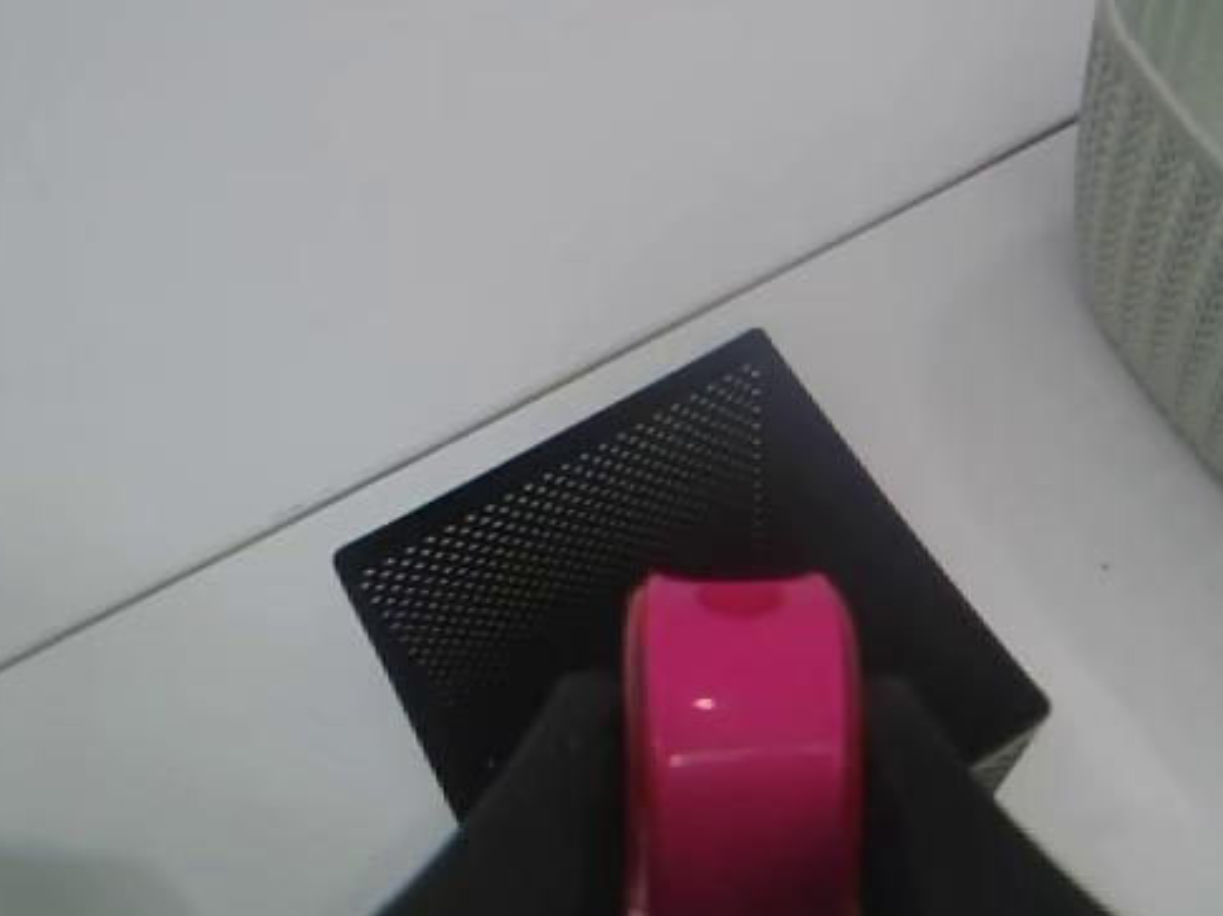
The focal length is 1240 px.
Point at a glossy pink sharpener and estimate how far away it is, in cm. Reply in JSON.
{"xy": [745, 849], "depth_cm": 10.1}
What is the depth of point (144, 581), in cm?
28.8
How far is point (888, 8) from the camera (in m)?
0.369
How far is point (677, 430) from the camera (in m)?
0.193
